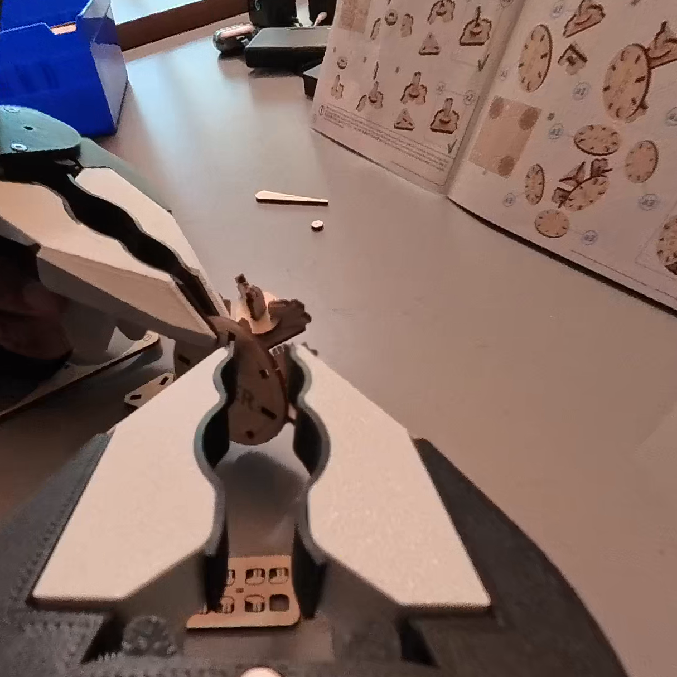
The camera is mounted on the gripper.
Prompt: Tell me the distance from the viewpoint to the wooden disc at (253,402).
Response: Approximately 15.7 cm

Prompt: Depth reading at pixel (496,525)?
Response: Approximately 7.7 cm

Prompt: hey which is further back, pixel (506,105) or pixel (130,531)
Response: Pixel (506,105)

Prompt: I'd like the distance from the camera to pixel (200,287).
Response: Approximately 15.6 cm

